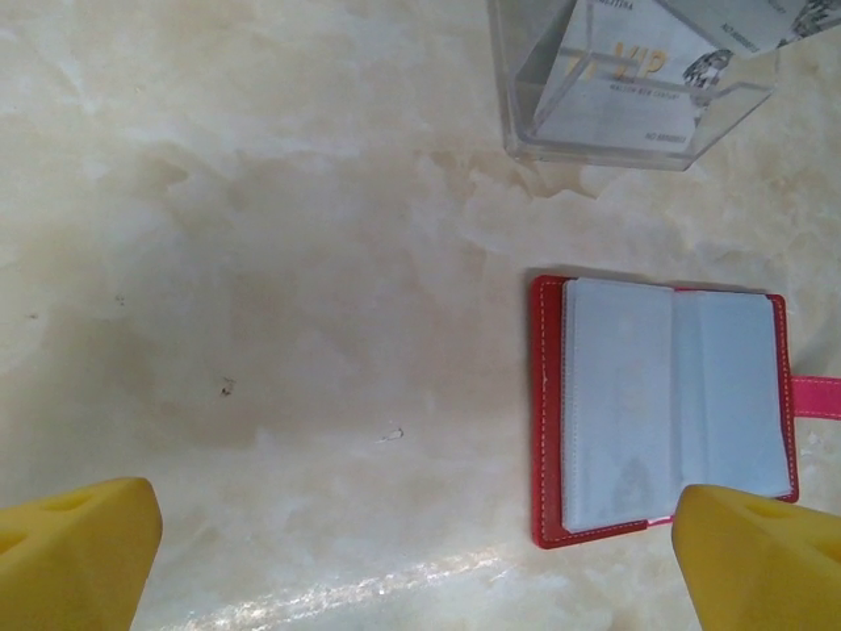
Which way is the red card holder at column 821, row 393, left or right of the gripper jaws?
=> right
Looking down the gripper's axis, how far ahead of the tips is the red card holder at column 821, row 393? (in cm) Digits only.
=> 15.0
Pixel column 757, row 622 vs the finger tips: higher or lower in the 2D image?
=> lower
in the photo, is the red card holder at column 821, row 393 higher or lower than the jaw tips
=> higher
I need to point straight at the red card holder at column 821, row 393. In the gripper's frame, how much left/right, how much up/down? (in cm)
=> 20.7 right; 7.6 down
